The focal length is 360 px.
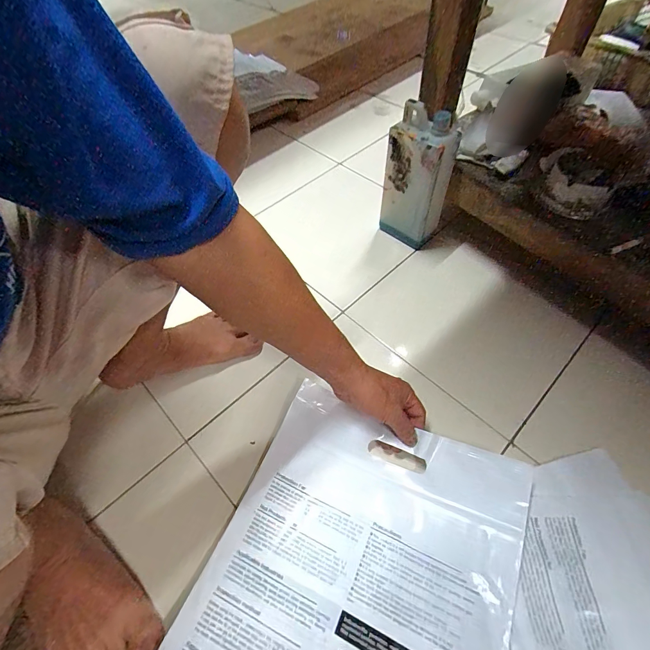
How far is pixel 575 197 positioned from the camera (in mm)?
498

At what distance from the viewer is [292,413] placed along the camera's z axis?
1.545 feet

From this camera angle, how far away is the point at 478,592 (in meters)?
0.36

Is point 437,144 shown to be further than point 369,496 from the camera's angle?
Yes

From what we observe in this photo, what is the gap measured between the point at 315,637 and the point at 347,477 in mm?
154

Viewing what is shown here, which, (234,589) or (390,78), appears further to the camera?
(390,78)

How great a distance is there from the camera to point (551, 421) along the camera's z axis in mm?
664

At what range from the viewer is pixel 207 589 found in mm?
370

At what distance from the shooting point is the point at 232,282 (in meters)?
0.32

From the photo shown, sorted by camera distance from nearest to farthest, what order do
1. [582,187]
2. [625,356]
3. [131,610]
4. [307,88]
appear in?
1. [131,610]
2. [582,187]
3. [625,356]
4. [307,88]

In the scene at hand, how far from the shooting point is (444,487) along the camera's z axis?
417 mm

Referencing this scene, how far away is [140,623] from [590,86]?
1012 millimetres

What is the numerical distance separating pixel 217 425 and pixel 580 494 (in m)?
0.45

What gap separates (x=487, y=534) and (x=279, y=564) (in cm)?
22.7

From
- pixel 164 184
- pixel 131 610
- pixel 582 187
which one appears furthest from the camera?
pixel 582 187

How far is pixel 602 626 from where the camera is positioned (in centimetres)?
35.9

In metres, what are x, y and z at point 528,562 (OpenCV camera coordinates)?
(0.221, 0.258, 0.389)

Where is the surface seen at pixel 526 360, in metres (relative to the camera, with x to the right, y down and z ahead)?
(0.370, 0.065, 0.657)

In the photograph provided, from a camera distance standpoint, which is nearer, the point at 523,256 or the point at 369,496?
the point at 369,496

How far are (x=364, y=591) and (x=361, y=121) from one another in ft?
3.25

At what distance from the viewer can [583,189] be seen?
0.49 metres

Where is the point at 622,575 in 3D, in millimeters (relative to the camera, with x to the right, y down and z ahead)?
(319, 269, 384)

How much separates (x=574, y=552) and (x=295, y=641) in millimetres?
312
